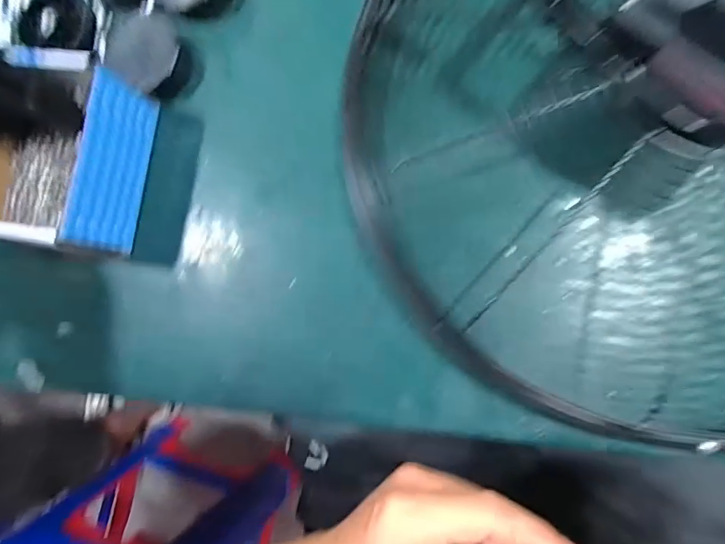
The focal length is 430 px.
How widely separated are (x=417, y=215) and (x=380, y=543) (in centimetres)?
20.9

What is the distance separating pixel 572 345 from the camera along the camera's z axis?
11.96 inches

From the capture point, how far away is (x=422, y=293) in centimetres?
32.1

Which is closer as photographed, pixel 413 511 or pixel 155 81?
pixel 413 511

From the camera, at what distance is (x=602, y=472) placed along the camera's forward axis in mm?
399

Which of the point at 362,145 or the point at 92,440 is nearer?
the point at 362,145

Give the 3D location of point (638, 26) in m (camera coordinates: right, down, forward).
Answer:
(0.138, -0.123, 0.216)

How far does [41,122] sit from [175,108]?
0.097 metres

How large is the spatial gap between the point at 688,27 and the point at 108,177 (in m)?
0.370

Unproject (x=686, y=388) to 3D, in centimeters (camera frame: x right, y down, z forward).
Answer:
(21.5, 7.7, 28.7)

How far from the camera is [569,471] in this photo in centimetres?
40.7

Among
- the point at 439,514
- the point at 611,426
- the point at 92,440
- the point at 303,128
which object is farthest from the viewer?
the point at 92,440

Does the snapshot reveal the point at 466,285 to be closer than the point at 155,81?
Yes

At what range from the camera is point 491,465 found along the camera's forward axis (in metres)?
0.442

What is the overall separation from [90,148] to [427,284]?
0.856ft

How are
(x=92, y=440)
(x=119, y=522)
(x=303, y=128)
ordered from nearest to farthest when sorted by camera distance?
(x=303, y=128)
(x=92, y=440)
(x=119, y=522)

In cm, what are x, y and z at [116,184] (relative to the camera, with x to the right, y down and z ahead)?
(-19.2, -6.8, 33.5)

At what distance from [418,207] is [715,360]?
22.1 cm

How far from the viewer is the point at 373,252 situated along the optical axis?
0.326 meters

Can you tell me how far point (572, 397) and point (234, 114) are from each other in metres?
0.361

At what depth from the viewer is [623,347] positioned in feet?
0.979

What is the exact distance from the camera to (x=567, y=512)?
39.8 cm

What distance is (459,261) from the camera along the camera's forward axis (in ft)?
1.043
